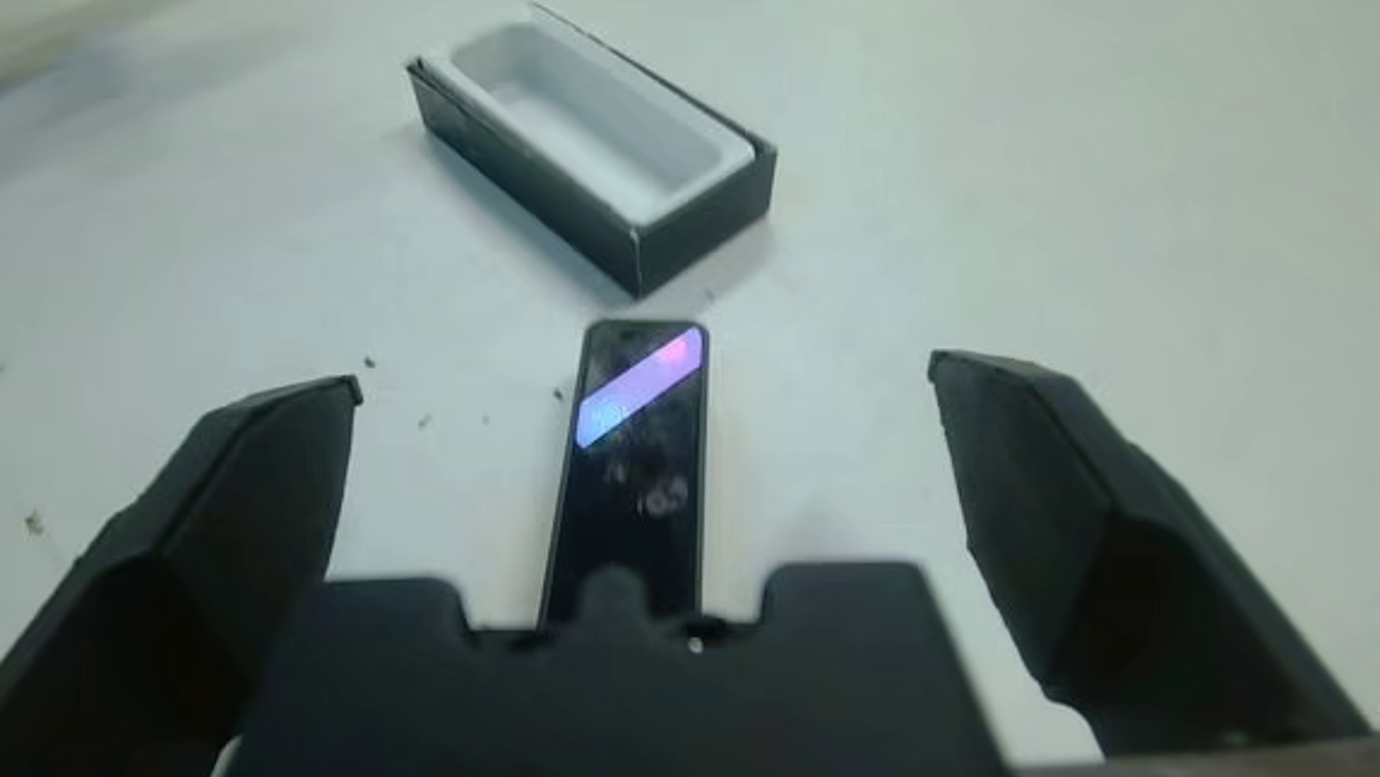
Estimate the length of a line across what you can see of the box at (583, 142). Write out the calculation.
Real size ~ 5.2 cm
Edges: (528, 211), (643, 69)
Apparent size = sqrt((643 - 528)**2 + (211 - 69)**2) = 183 px
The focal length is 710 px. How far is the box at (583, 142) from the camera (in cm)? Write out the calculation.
Depth = focal length * real size / apparent size = 710 * 5.2 / 183 = 20.2 cm
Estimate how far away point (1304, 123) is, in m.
0.21
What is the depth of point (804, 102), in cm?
23.0
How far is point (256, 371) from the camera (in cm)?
17.6
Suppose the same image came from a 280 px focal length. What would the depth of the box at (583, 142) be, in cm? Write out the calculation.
Depth = focal length * real size / apparent size = 280 * 5.2 / 183 = 8.0 cm
